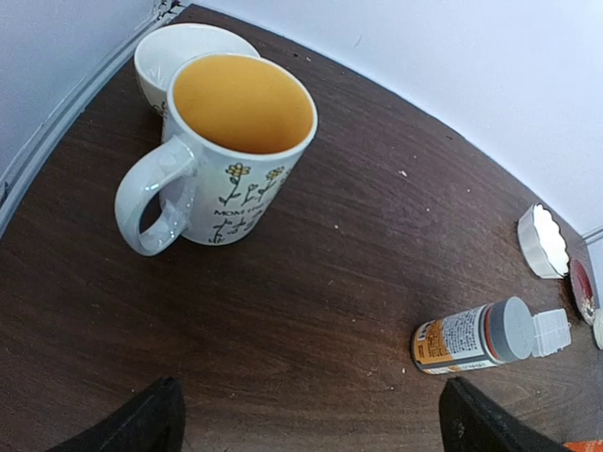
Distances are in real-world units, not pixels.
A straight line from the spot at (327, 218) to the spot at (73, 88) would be 31.9 centimetres long.
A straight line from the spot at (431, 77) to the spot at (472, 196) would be 21.0 centimetres long.
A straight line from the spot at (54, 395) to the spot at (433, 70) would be 61.3 centimetres long.
